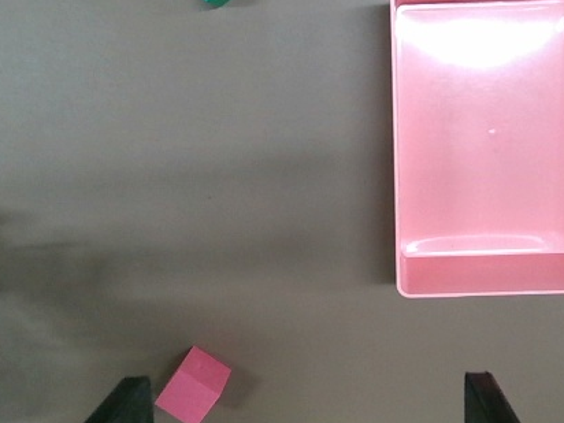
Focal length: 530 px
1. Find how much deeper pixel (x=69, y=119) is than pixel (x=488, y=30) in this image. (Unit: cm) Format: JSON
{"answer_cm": 10}
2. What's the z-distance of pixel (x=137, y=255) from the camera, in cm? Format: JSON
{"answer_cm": 70}
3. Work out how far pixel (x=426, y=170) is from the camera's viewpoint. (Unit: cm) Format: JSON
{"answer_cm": 62}
